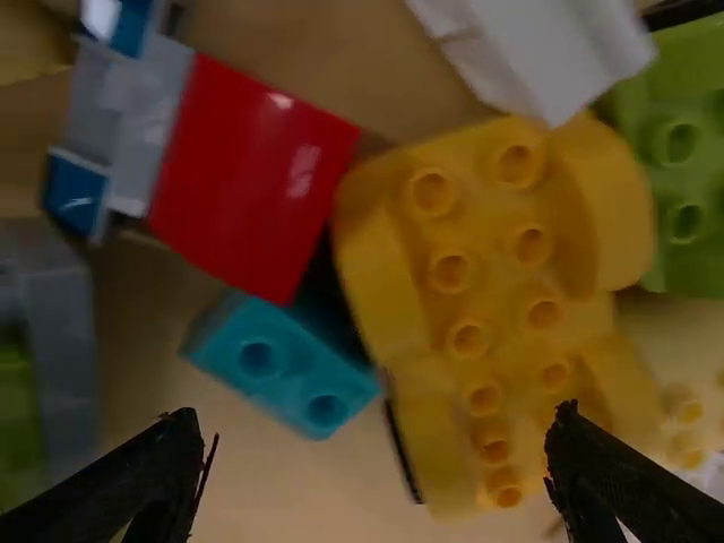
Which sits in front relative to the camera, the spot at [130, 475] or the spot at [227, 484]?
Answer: the spot at [130, 475]
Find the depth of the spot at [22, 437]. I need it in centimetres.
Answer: ~7.9 cm
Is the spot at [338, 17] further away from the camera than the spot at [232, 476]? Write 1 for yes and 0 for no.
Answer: 0
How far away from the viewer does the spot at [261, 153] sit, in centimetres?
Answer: ~7.2 cm
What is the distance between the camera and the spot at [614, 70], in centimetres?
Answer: ~5.8 cm
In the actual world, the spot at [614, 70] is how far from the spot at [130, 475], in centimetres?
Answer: ~9.1 cm
